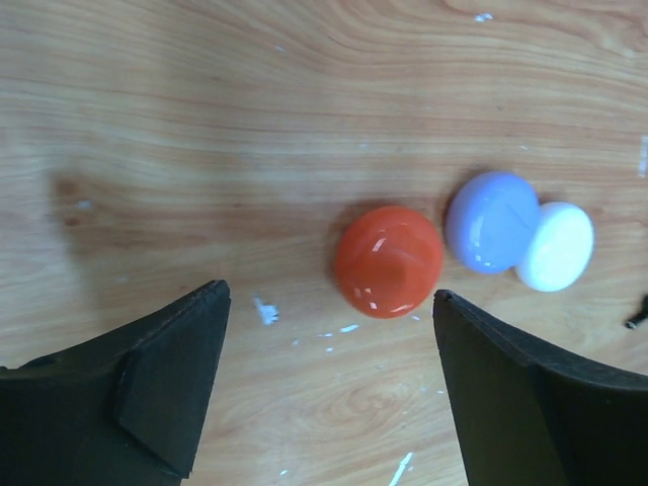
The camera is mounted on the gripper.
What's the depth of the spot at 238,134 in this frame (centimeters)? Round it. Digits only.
14

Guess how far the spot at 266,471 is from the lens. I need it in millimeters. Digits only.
187

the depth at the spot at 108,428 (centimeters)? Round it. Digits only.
7

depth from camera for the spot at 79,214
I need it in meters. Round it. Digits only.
0.13

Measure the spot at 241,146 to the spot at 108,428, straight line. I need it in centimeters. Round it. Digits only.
10

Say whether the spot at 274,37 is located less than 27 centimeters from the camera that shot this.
yes

